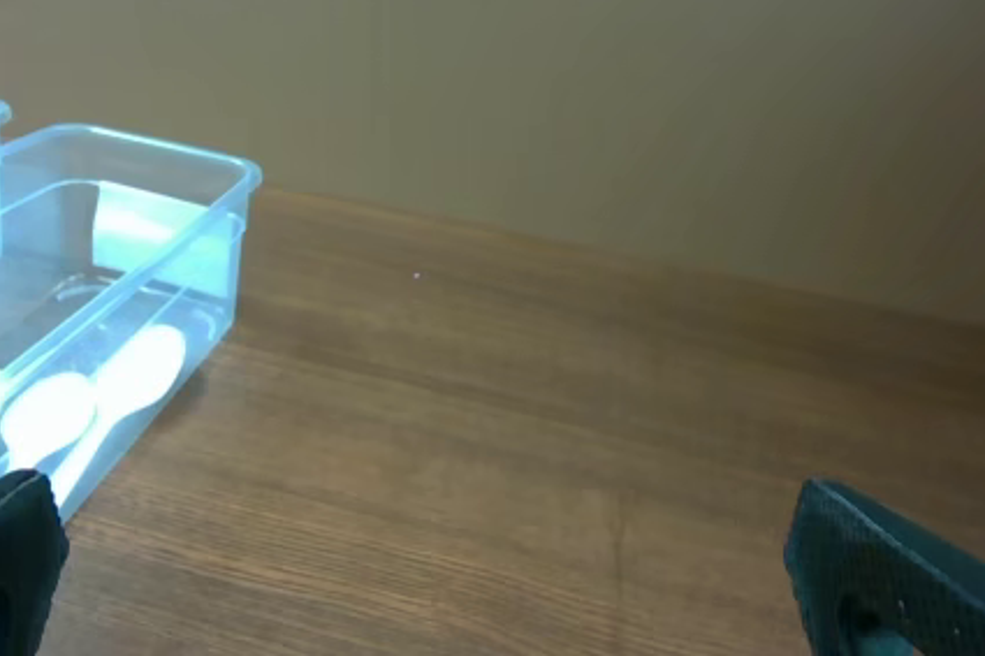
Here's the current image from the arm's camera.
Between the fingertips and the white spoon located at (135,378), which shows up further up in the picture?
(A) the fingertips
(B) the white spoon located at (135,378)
(B)
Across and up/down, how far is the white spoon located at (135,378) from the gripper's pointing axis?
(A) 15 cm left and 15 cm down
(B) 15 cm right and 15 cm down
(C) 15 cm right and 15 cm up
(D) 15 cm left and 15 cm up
(A)
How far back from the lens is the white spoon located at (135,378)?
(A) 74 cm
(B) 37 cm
(B)
